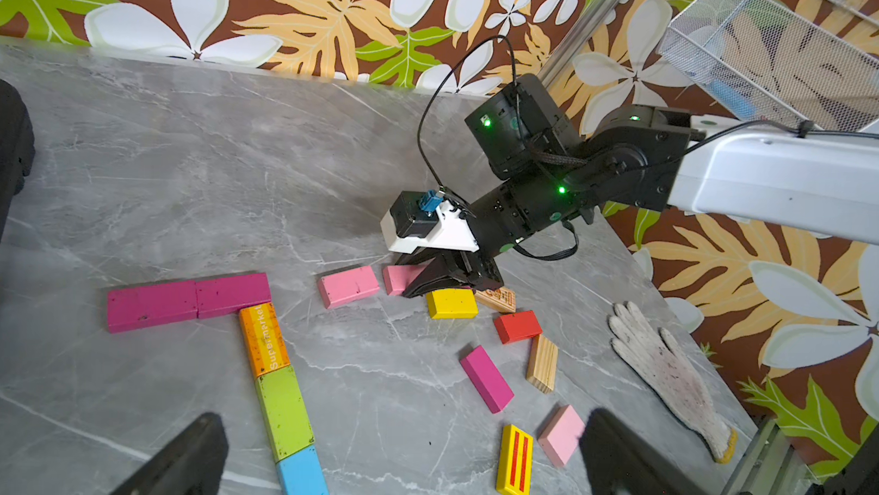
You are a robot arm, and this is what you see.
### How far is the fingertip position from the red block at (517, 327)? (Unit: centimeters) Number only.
39.4

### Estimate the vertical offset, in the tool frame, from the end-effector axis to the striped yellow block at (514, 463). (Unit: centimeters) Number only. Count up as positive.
-26.6

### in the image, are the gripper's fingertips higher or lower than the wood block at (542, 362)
lower

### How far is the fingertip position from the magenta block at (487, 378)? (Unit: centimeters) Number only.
33.0

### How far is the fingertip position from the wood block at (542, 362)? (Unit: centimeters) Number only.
40.2

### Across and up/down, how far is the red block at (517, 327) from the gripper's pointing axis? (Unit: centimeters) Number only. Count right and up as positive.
14.4, -22.2

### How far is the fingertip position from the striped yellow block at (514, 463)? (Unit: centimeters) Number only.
32.8

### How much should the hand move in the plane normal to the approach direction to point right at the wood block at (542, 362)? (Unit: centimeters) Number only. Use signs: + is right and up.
17.0, -25.0

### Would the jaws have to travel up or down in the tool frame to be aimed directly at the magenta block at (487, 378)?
down

